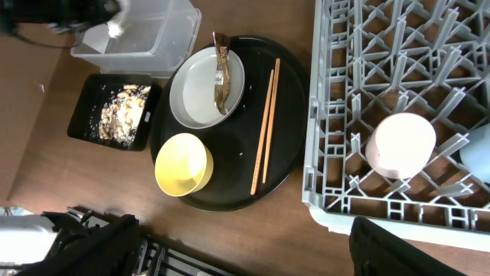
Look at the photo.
Prompt: If the light blue cup at x=478, y=153 had been mistakenly moved to exactly where the pink cup at x=400, y=144 is, which way would it need to go back in the image, right or left?
Response: right

Prompt: Which direction, left or right, would a camera pan that heads away from the pink cup at x=400, y=144?
Response: left

